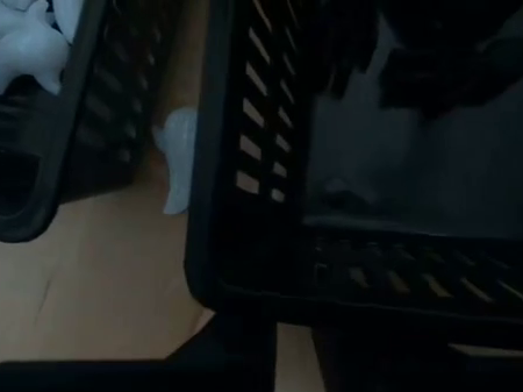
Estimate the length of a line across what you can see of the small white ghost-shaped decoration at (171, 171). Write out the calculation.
Real size ~ 3.0 cm
Opposite edges: (169, 214), (176, 111)
Apparent size = sqrt((176 - 169)**2 + (214 - 111)**2) = 103 px
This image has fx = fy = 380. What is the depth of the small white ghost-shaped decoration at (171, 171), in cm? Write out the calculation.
Depth = focal length * real size / apparent size = 380 * 3.0 / 103 = 11.1 cm
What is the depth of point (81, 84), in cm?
6.9
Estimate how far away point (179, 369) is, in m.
0.034
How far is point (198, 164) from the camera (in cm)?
6.5
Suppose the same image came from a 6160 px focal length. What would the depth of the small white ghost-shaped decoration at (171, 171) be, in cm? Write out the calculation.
Depth = focal length * real size / apparent size = 6160 * 3.0 / 103 = 179.4 cm
